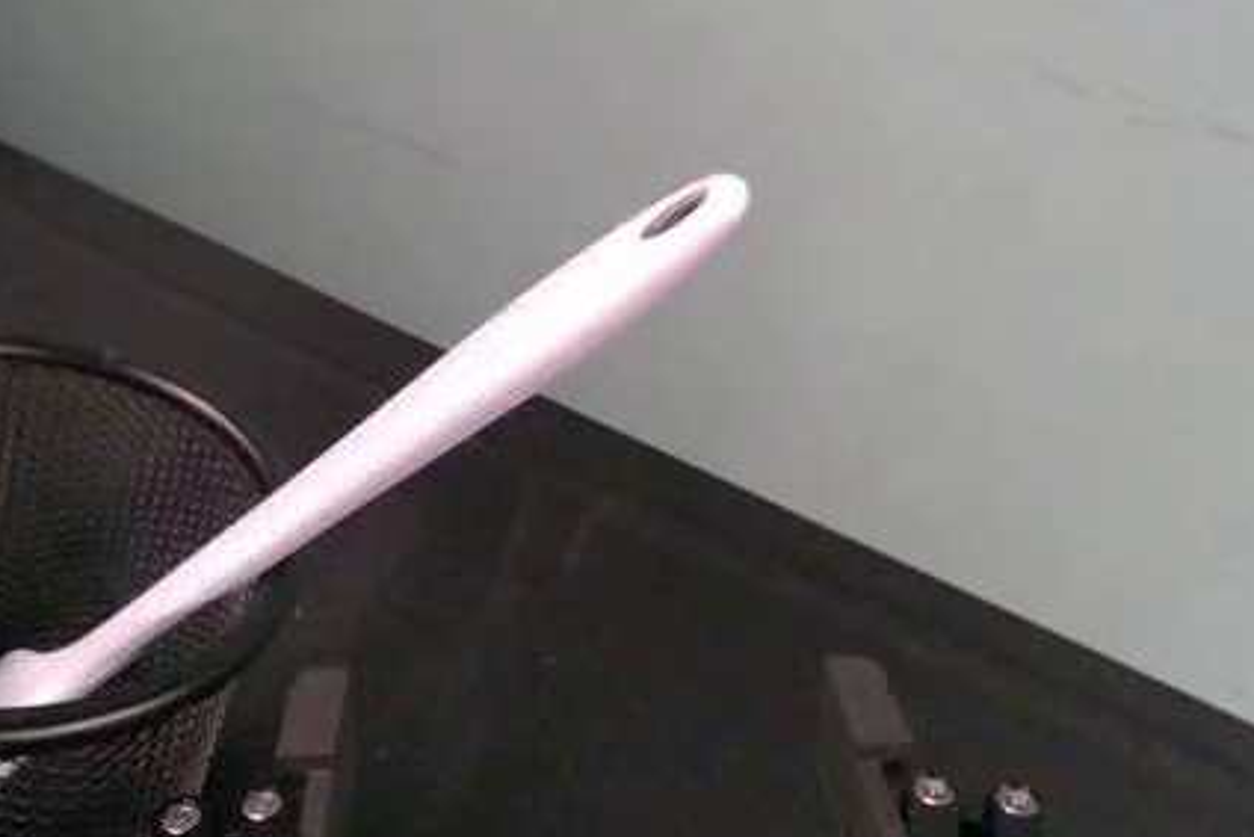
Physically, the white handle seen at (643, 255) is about 12.8 cm in length.
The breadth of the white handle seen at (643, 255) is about 1.1 cm.
